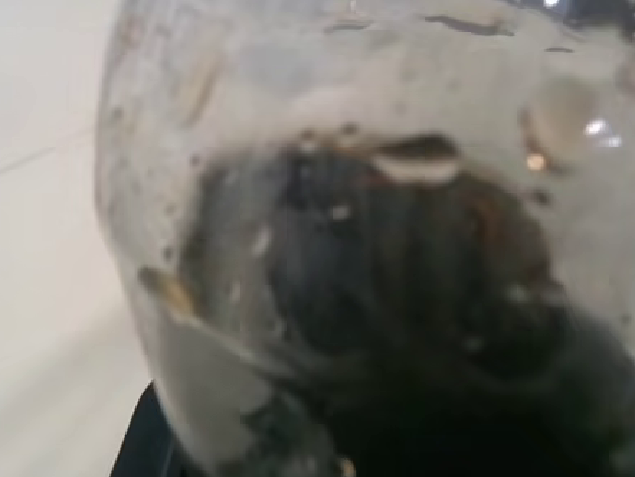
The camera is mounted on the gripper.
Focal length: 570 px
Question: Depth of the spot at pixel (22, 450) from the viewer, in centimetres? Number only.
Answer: 18.4

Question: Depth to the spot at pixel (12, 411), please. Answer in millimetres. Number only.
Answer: 193

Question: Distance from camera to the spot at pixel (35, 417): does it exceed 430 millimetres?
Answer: Nope

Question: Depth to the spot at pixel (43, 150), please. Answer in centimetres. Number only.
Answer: 29.5

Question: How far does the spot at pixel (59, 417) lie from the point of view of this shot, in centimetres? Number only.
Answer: 19.4

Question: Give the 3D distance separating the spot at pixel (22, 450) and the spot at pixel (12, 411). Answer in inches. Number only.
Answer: 0.6

